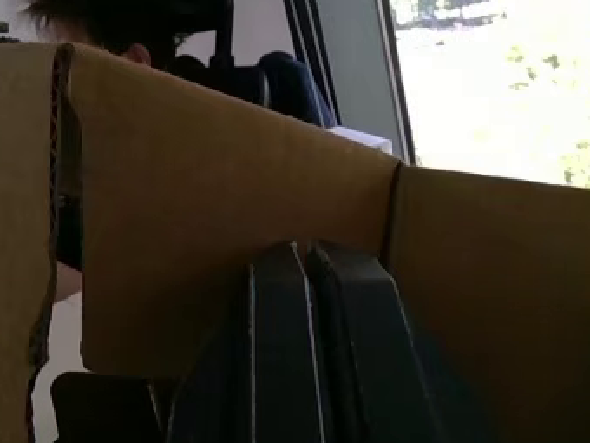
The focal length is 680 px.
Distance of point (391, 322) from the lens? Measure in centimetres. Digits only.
7.4
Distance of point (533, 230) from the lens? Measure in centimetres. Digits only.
10.4
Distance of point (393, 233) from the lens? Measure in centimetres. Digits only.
12.3
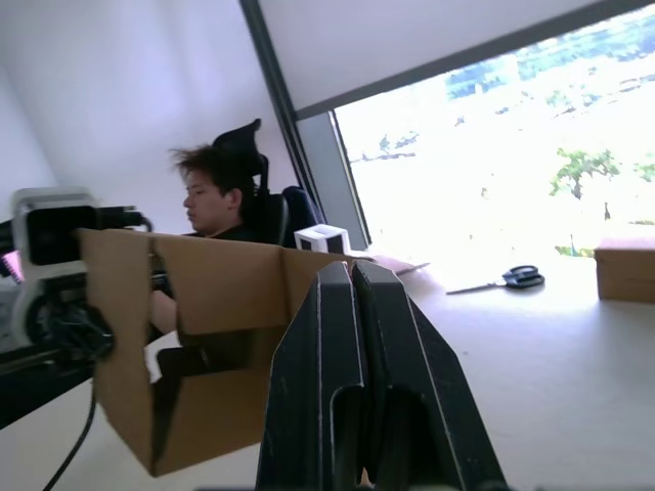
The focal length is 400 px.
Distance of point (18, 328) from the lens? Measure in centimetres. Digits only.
24.7
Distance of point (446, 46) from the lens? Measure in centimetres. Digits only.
74.6
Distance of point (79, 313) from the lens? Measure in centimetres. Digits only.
22.4
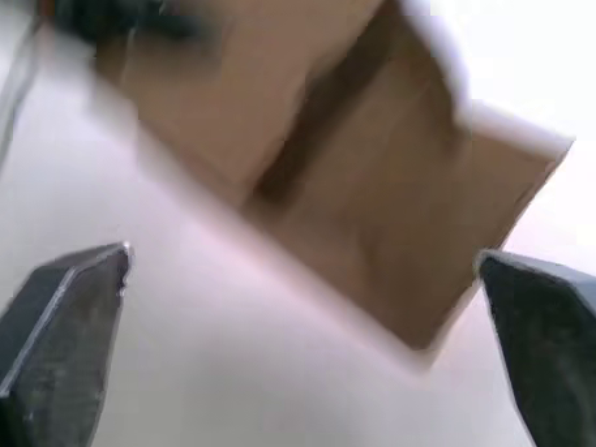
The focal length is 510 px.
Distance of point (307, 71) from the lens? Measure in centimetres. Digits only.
18.2
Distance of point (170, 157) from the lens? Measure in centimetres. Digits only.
20.1
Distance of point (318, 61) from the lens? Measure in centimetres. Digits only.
18.2
